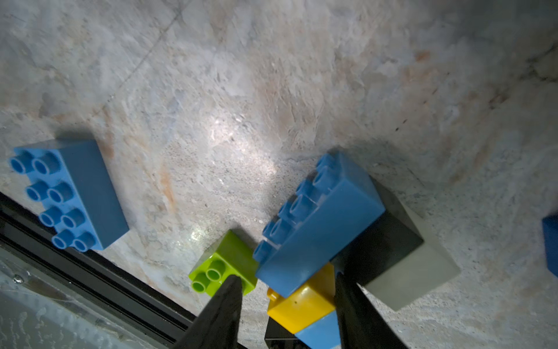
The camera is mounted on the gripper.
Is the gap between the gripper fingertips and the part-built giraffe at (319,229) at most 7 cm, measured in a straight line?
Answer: Yep
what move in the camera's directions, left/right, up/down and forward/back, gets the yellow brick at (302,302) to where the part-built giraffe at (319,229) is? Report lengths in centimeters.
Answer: Right 0.6 cm; up 4.1 cm; back 1.8 cm
